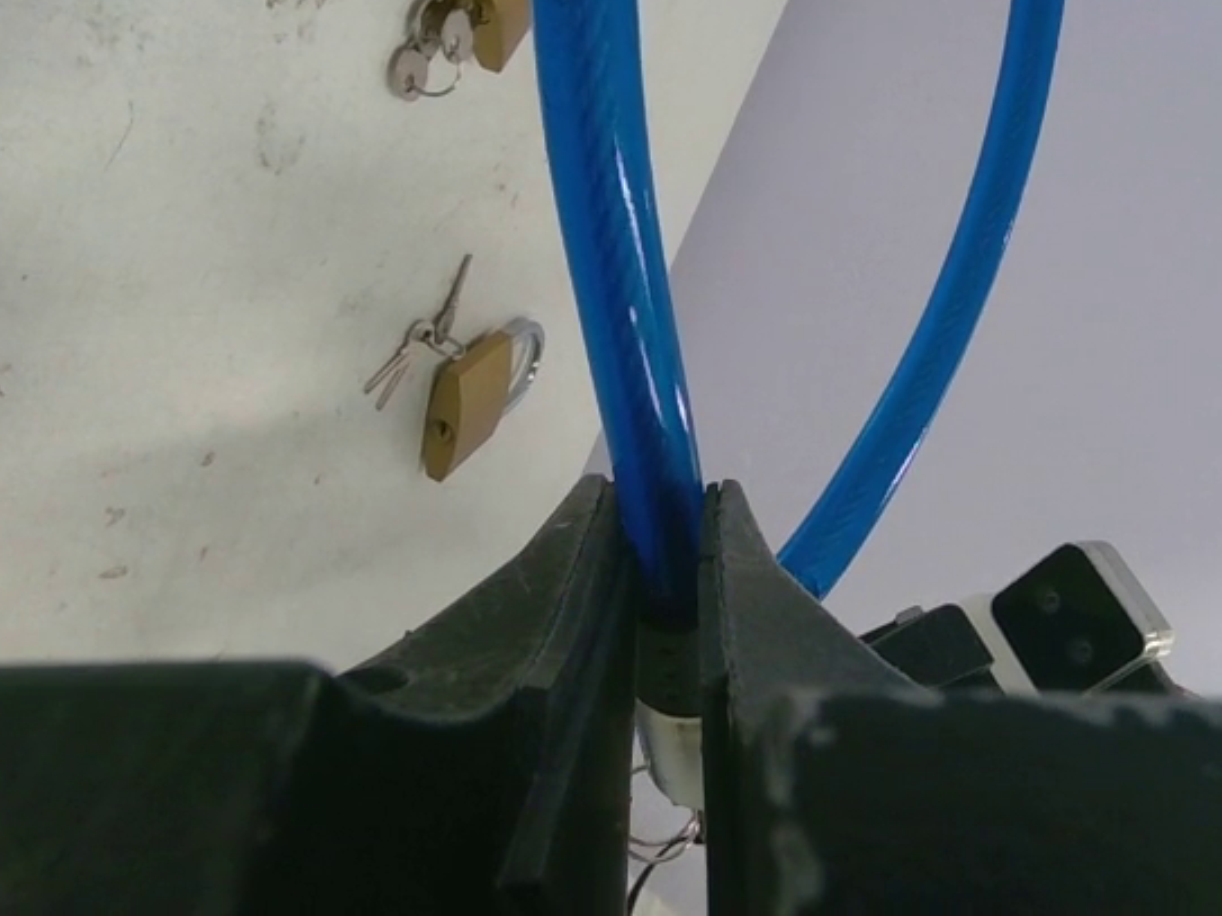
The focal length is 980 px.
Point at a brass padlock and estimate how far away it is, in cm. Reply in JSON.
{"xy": [482, 381], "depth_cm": 48.2}
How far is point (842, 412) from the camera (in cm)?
82.0
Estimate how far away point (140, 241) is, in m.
0.259
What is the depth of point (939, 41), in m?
0.795
